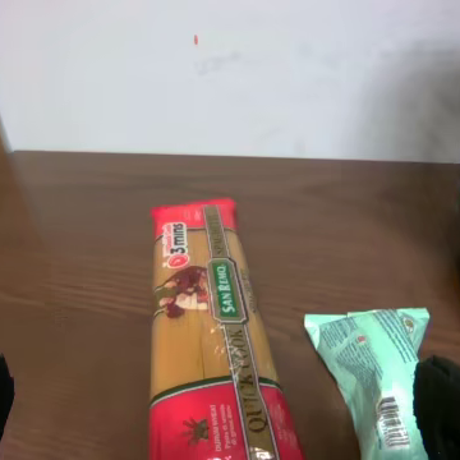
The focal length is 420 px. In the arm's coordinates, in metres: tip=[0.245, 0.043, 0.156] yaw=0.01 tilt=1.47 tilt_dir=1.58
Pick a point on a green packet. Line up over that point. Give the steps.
Green packet: pixel (366, 340)
Going straight down, the gripper lands: below the picture
Error right in the picture ~ 0.090 m
Error up in the picture ~ 0.121 m
Picture right, in the arm's axes = (cos(yaw), sin(yaw)) = (cos(0.01), sin(0.01)) = (1.000, 0.010)
Picture up, in the arm's axes = (-sin(yaw), cos(yaw)) = (-0.010, 1.000)
Move = error right * picture right + error up * picture up = 0.090 * (1.000, 0.010) + 0.121 * (-0.010, 1.000) = (0.089, 0.122) m
Goal = tip + move = (0.245, 0.043) + (0.089, 0.122) = (0.334, 0.165) m
Distance to move = sqrt(0.089**2 + 0.122**2) = 0.151 m
Lined up to begin with (within 0.02 m)? 0.151 >= 0.02, so no
